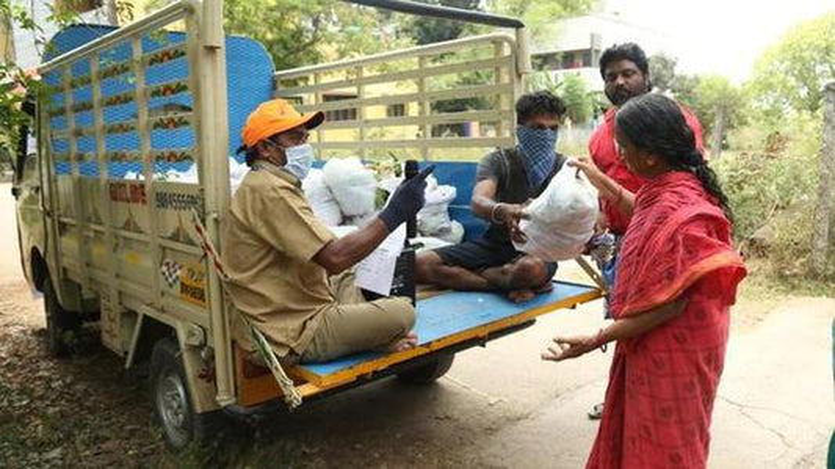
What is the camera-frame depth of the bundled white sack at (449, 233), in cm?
427.0
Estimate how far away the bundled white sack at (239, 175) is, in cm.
354.9
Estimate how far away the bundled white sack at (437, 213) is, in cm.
424.6
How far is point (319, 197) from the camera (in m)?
3.89
